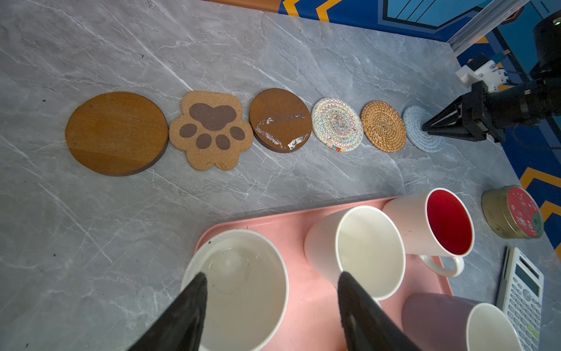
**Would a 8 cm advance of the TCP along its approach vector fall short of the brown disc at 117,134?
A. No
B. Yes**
B. Yes

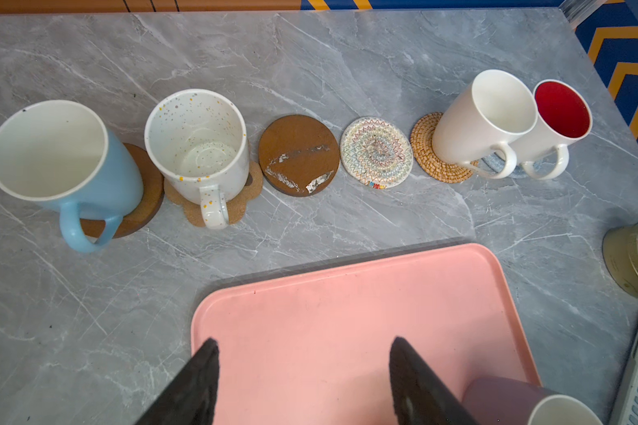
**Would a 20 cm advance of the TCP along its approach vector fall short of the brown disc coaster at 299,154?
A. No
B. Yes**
B. Yes

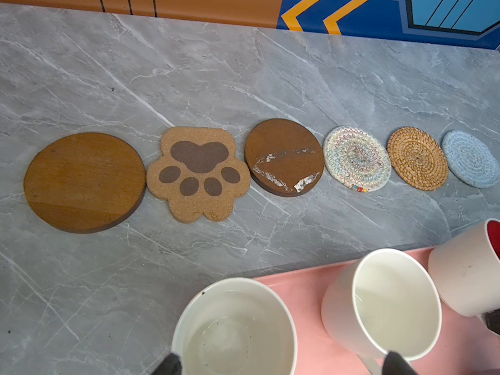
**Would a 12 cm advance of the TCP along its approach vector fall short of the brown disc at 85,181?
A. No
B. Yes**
B. Yes

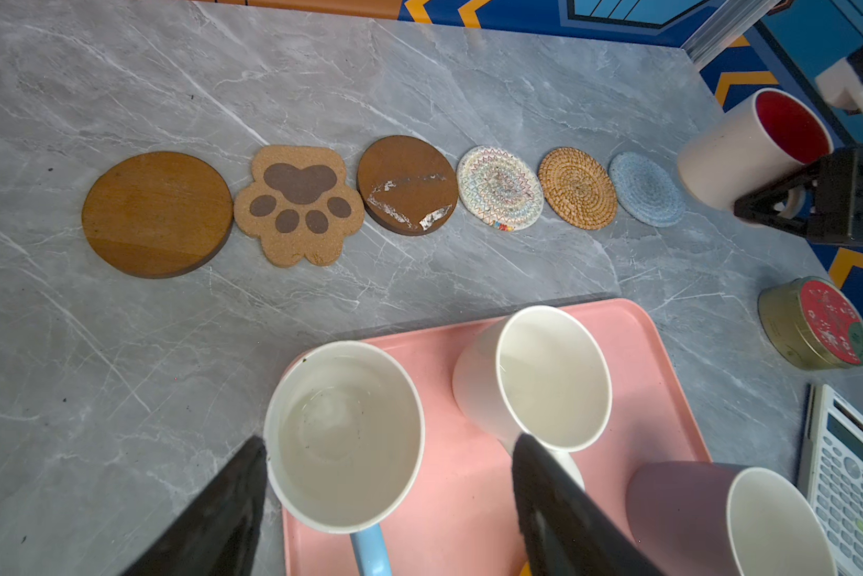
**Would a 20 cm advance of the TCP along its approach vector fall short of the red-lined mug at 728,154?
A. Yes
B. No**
A. Yes

